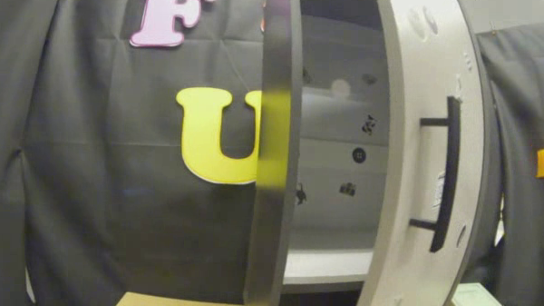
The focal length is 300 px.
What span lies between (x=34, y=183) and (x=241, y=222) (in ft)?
2.192

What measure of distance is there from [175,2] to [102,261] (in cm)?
102.2

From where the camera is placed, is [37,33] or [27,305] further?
[37,33]

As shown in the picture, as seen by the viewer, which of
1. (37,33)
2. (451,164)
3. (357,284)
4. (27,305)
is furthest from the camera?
(37,33)

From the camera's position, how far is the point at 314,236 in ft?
2.061

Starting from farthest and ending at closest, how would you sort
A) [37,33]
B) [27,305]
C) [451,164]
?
[37,33] > [27,305] > [451,164]

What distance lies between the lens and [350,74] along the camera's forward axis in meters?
0.725

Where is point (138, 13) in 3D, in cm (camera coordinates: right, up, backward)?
(-42.4, 56.0, -81.0)

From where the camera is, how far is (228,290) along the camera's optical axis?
2.638ft

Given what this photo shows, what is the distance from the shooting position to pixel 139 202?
2.497 feet

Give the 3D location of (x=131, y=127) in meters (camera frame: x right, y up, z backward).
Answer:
(-0.404, 0.090, -0.770)

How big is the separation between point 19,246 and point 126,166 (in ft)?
1.444

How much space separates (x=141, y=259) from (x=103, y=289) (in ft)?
0.652

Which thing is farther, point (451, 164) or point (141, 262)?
point (141, 262)

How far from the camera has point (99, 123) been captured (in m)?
0.757

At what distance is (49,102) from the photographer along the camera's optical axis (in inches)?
26.79

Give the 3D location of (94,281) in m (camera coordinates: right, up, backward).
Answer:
(-0.551, -0.471, -0.712)

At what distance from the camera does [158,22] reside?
825 millimetres

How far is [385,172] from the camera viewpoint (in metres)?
0.734

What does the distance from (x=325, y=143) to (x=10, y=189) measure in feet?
2.866

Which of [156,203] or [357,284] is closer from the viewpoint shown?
[357,284]

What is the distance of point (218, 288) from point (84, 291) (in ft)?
1.496

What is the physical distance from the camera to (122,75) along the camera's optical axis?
30.55 inches
